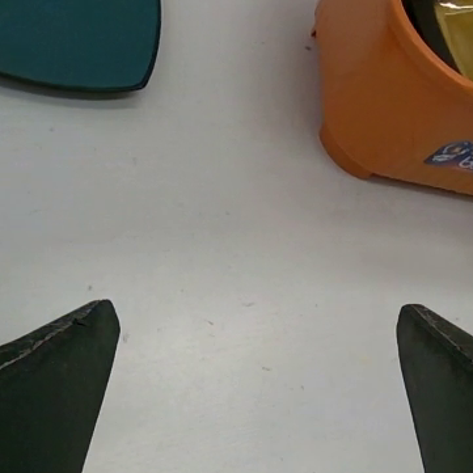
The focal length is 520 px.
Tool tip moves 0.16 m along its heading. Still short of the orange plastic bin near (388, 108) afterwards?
yes
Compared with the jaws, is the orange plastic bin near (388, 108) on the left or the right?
Right for the orange plastic bin near (388, 108).
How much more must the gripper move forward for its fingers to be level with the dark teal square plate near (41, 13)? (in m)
About 0.348 m, forward only.
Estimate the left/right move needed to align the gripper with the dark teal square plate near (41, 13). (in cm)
From here, 19.3 cm left.
